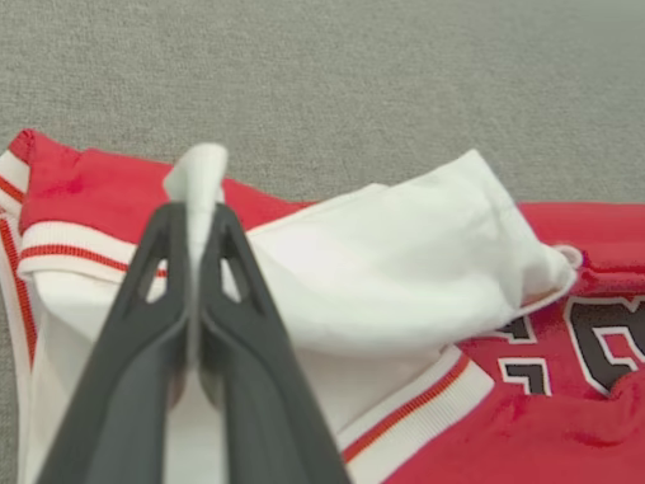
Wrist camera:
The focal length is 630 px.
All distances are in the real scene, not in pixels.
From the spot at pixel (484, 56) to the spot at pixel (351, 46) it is 9.3cm.
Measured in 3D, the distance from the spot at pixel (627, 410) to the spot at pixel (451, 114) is 15.4cm.
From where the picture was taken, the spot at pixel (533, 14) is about 47.4cm away.
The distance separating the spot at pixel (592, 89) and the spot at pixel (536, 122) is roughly 7.8cm.
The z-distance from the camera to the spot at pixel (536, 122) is 36.1cm.
